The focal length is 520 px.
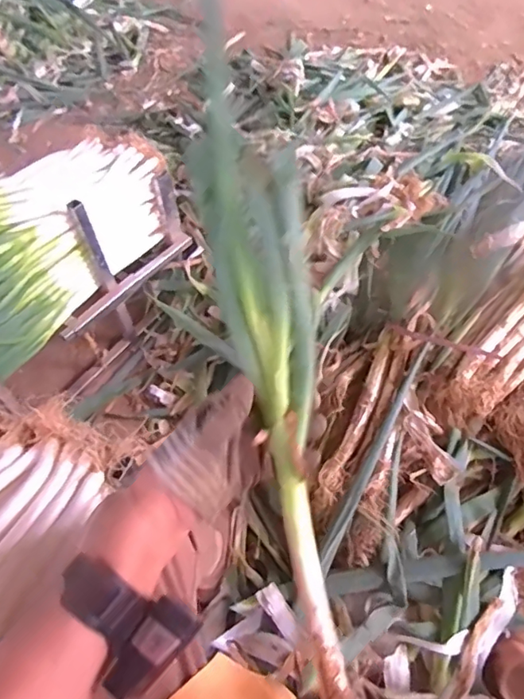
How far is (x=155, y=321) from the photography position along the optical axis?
1309mm

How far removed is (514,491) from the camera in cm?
86.0

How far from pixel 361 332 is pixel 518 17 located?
1.671m

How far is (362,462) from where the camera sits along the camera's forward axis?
0.862 m

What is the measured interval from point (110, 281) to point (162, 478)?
85.4 cm

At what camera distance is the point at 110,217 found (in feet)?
3.803

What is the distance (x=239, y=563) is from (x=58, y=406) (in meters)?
0.403

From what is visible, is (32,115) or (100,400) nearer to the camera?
(100,400)

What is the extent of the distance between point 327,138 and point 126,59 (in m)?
1.102

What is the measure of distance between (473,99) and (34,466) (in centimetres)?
156.8

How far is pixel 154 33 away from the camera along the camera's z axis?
2251 mm

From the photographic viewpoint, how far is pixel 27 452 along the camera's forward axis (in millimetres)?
735

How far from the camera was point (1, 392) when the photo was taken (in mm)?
966

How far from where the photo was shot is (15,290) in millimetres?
956

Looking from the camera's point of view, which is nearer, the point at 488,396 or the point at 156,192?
the point at 488,396

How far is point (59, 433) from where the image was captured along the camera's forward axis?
0.734 m

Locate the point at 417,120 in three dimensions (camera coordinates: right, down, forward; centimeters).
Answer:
(45.3, -66.3, 154.5)

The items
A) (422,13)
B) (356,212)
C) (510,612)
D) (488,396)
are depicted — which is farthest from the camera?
(422,13)

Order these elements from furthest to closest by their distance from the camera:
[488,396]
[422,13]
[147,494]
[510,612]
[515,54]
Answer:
[422,13]
[515,54]
[488,396]
[510,612]
[147,494]

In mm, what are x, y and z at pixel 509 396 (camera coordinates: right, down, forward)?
(419, 80, 870)

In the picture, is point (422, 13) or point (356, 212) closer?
point (356, 212)

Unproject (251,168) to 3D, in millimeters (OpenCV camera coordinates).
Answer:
(-9, -163, 485)

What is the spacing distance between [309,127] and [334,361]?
84.9 centimetres
